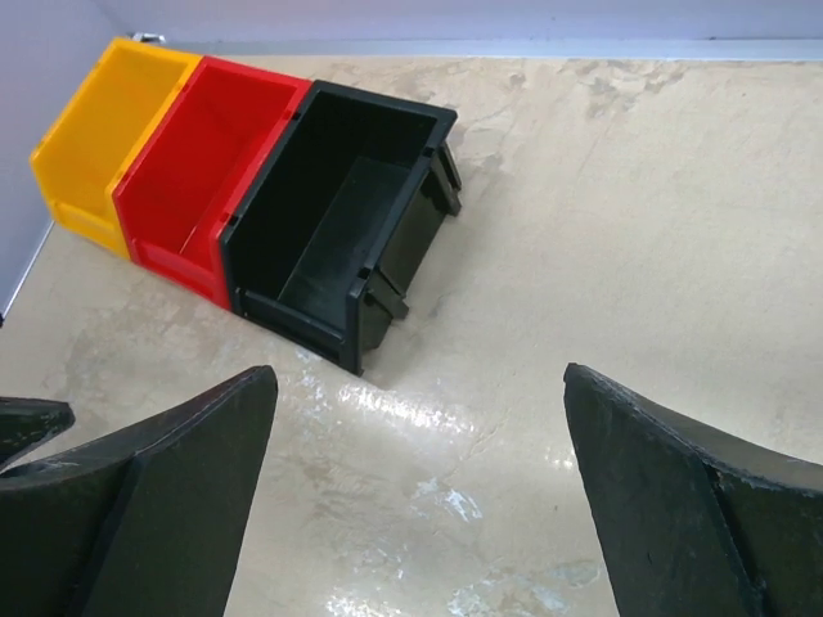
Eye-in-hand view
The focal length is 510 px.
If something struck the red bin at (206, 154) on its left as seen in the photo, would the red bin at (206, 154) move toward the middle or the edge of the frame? the middle
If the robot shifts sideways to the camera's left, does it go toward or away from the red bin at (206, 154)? toward
